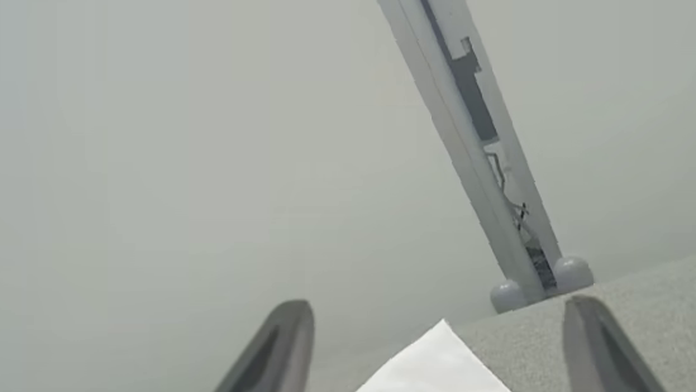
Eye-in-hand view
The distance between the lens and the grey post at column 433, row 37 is 63.0 cm.
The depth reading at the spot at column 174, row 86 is 70.5 cm.
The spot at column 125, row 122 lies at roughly 73.3 cm from the camera.
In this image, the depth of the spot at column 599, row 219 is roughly 64.9 cm.
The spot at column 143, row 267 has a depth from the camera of 79.6 cm.
